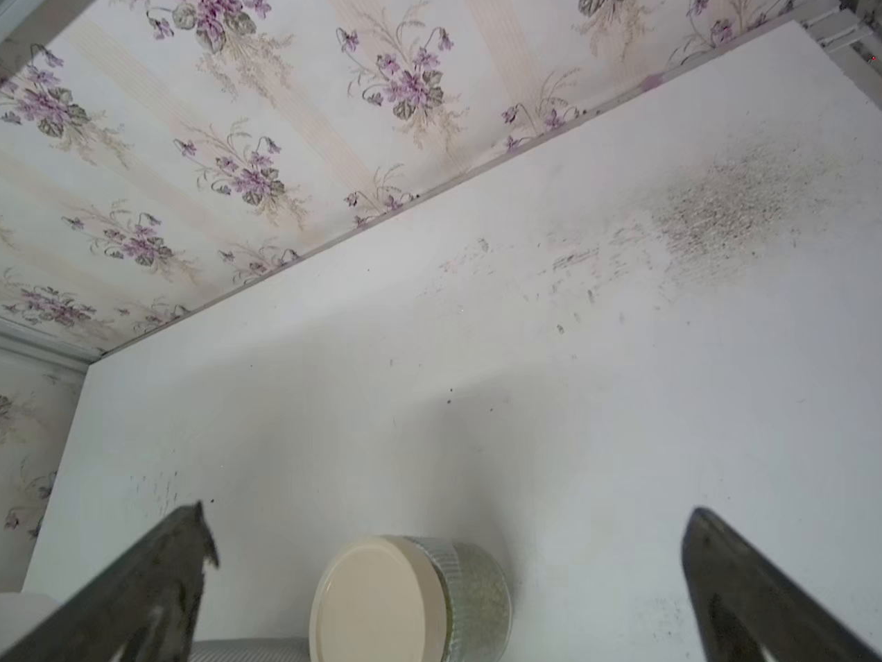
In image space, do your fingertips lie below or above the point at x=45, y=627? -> above
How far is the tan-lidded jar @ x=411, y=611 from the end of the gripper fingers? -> 19.3 cm
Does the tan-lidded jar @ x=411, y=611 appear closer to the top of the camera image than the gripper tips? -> no
